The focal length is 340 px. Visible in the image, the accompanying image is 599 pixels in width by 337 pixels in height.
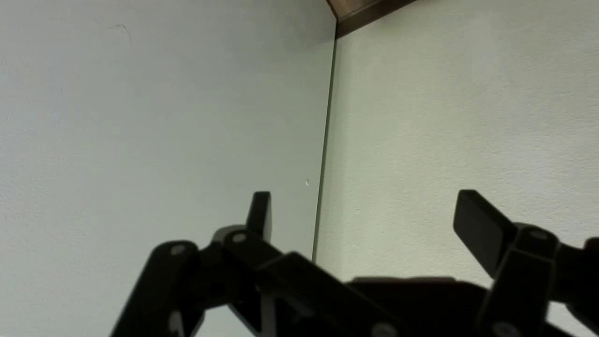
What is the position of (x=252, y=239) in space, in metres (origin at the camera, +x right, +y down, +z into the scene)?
(-0.017, 0.023, 0.114)

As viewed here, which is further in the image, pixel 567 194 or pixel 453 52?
pixel 453 52

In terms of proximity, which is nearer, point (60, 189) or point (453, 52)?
point (60, 189)

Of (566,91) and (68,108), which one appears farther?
(566,91)

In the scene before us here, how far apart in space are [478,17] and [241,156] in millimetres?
635

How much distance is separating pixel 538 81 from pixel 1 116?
0.811 metres

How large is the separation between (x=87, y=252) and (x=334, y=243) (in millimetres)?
439

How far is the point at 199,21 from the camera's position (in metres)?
0.583

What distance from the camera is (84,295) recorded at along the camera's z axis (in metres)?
0.369

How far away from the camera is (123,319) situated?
8.0 cm

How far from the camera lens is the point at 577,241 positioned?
493mm

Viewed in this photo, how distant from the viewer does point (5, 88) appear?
34.7 cm

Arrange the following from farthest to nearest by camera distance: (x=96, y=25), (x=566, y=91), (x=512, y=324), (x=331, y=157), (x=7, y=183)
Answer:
(x=331, y=157) → (x=566, y=91) → (x=96, y=25) → (x=7, y=183) → (x=512, y=324)

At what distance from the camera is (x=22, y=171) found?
13.57 inches

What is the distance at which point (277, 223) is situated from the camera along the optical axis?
0.631 metres

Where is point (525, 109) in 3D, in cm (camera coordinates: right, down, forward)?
(41.2, -11.2, 63.4)

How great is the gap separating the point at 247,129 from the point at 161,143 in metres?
0.174

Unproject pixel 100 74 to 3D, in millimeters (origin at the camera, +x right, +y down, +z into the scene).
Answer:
(-250, -118, 427)

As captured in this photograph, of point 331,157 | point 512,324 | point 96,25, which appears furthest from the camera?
point 331,157

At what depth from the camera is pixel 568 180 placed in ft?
1.767

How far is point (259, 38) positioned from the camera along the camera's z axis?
708mm

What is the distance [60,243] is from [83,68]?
0.206 meters

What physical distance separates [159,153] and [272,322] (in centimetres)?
42.0
